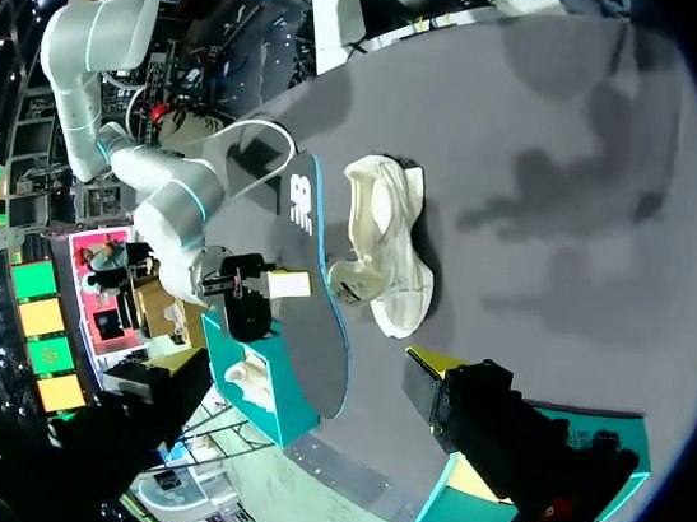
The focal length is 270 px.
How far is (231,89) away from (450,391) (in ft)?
8.950

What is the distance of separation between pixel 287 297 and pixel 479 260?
0.919 feet

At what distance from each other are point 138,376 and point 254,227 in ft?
2.324

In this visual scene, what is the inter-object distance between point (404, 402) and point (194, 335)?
9.120ft

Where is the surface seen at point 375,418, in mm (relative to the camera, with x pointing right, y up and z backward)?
(69, -357, -538)

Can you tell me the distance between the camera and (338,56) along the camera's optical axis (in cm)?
69.3

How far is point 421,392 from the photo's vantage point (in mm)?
91

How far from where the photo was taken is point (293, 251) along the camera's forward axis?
256 mm

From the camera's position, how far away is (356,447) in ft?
1.939

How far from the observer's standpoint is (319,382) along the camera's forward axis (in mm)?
247

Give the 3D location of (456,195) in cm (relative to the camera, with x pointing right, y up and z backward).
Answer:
(16.5, 9.7, -37.7)

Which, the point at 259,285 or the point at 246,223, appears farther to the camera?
the point at 246,223

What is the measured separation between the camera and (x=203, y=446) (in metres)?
3.318

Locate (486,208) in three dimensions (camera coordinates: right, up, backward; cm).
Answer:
(20.2, 7.5, -35.1)

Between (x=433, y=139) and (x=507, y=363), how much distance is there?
371 mm

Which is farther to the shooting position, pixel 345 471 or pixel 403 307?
pixel 345 471

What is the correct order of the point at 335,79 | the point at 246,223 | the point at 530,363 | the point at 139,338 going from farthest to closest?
1. the point at 139,338
2. the point at 246,223
3. the point at 335,79
4. the point at 530,363

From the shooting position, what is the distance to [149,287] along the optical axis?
2.663 m

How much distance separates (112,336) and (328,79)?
665.5 cm

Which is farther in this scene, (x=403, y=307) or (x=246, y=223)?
(x=246, y=223)

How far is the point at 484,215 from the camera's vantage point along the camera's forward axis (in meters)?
0.355

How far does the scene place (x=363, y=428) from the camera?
0.564 metres

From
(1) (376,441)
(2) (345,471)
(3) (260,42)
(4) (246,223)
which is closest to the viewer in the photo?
(1) (376,441)
